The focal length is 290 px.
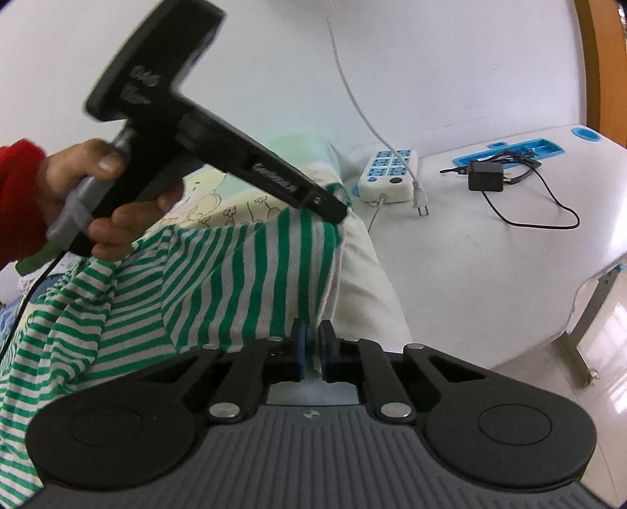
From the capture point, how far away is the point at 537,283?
270 millimetres

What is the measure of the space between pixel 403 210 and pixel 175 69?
1.339ft

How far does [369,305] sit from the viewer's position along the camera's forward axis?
0.596ft

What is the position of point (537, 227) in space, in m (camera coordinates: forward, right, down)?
(0.330, 0.326, -0.040)

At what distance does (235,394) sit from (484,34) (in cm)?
76.7

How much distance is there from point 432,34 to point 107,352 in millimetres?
741

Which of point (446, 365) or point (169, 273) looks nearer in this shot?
point (446, 365)

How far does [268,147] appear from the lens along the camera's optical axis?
519mm

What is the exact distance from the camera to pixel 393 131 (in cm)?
56.7

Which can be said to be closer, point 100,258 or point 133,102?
point 133,102

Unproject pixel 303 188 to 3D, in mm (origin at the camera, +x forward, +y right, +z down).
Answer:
(160, -5, -37)

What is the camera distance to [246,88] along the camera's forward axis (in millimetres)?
486

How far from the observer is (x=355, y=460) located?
43 mm

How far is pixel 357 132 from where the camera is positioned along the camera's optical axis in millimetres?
564

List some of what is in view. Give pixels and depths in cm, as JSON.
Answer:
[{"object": "black adapter", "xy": [486, 176], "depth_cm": 41.3}, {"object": "power strip", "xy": [388, 172], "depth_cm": 49.9}, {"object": "white table", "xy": [490, 274], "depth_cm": 30.7}]

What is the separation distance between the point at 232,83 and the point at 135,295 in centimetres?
42.6

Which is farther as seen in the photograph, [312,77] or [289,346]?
[312,77]

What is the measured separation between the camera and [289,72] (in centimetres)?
47.7
